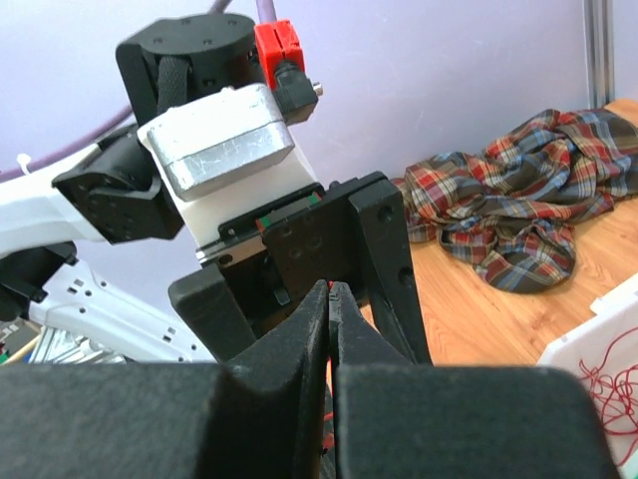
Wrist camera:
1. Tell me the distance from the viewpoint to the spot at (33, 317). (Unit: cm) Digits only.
43.3
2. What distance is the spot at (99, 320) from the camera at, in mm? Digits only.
446
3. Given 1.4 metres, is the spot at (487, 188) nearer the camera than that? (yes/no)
yes
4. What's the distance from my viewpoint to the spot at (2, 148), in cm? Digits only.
62.3
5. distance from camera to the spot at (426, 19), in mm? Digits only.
654
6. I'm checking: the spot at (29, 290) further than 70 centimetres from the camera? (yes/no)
no
